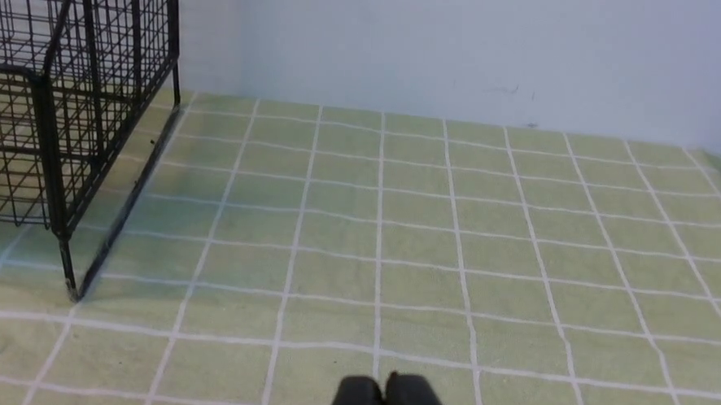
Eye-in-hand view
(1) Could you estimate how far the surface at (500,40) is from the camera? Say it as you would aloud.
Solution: Fifty-four centimetres.
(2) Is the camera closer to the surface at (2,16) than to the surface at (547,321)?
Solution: No.
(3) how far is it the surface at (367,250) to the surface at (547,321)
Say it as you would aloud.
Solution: Ten centimetres.
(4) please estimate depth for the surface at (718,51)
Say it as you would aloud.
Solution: Fifty-four centimetres.
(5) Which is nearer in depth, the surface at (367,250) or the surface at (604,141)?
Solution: The surface at (367,250).
